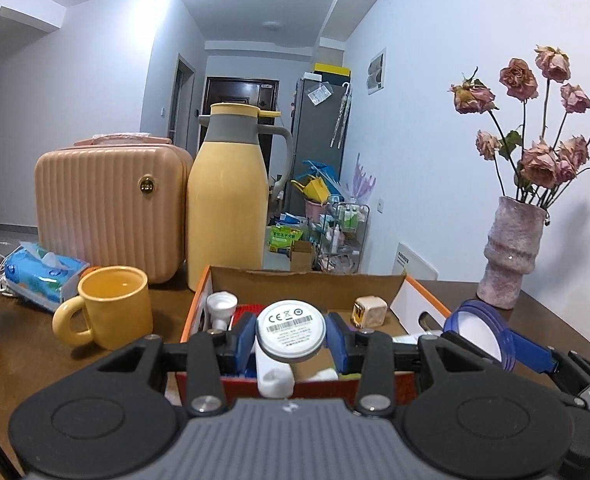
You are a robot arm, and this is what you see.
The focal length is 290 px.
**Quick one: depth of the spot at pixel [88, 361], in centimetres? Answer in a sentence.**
The spot at pixel [88, 361] appears at a camera distance of 26.4 cm.

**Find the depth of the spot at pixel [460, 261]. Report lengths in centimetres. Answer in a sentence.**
The range from the camera to the spot at pixel [460, 261] is 102.4 cm.

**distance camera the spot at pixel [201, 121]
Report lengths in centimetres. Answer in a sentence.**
The spot at pixel [201, 121] appears at a camera distance of 42.9 cm.

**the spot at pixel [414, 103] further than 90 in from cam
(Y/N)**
N

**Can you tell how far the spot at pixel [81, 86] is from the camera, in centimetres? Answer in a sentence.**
Seen from the camera, the spot at pixel [81, 86] lies at a depth of 201.3 cm.

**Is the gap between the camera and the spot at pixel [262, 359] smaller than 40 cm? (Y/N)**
Y

